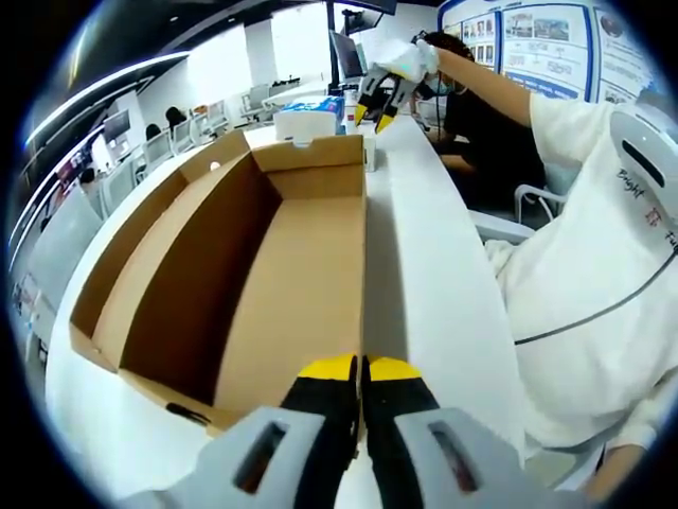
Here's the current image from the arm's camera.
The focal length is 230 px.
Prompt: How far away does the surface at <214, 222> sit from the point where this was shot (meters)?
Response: 0.196 meters.

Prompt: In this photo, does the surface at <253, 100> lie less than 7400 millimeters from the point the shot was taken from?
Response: Yes.

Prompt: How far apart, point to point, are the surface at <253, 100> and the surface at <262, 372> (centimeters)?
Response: 475.7 centimeters.

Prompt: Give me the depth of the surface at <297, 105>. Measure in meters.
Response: 0.291 meters.

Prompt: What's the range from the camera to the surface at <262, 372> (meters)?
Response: 0.161 meters.

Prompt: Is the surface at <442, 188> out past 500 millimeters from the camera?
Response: No.

